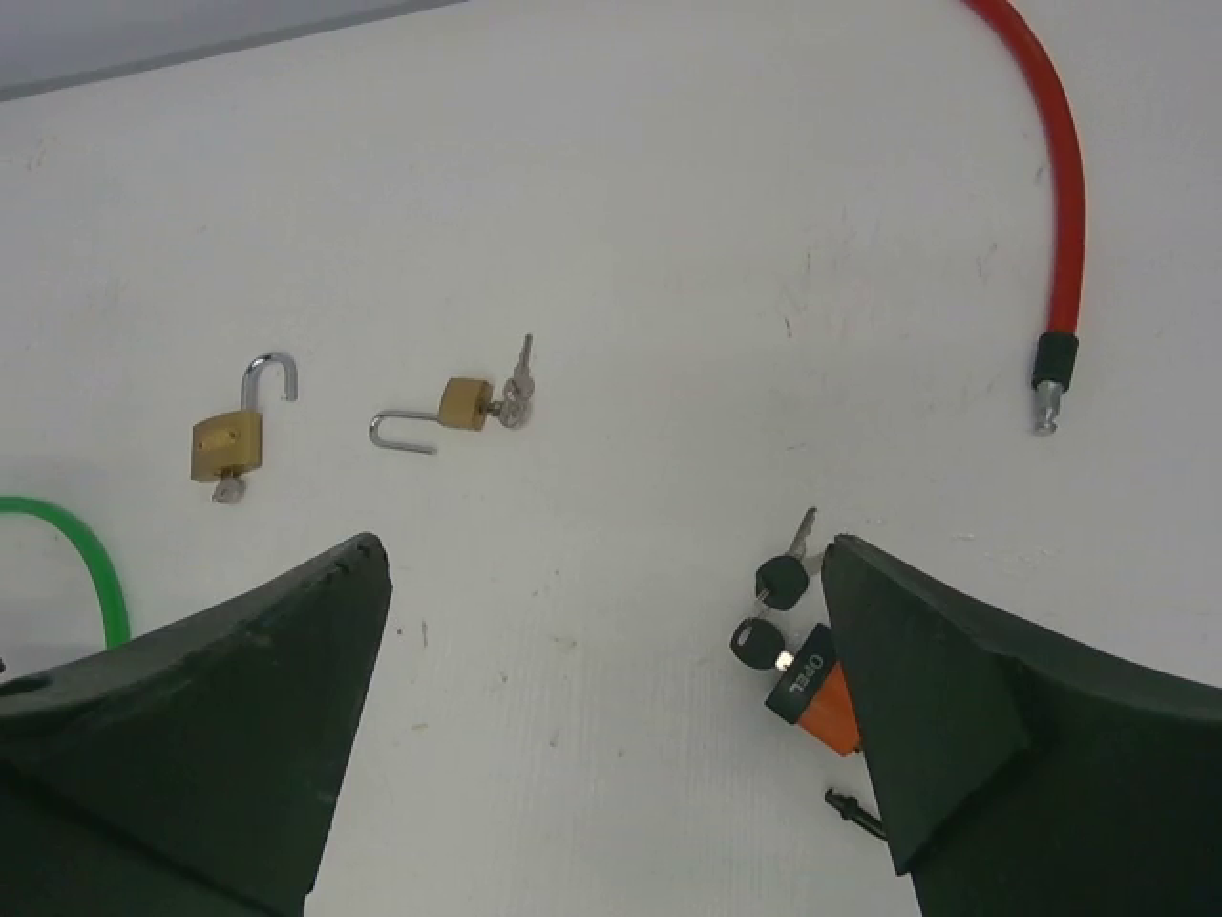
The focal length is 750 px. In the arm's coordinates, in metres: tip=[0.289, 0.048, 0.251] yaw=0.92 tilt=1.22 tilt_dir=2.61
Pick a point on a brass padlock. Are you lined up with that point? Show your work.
Brass padlock: at (226, 440)
Going straight down, the gripper lands at: (756, 643)
Gap right in the picture ≈ -0.338 m
Gap up in the picture ≈ 0.136 m
Picture right, in the arm's axes = (cos(yaw), sin(yaw)) = (cos(0.92), sin(0.92)) = (0.606, 0.796)
Picture up, in the arm's axes = (-sin(yaw), cos(yaw)) = (-0.796, 0.606)
Move = gap right × picture right + gap up × picture up = -0.338 × (0.606, 0.796) + 0.136 × (-0.796, 0.606) = (-0.313, -0.187) m
Target = tip + move = (0.289, 0.048) + (-0.313, -0.187) = (-0.024, -0.139) m
Distance to move = √((-0.313)² + (-0.187)²) = 0.365 m
Lined up (within 0.02 m)? 0.365 ≥ 0.02, so no
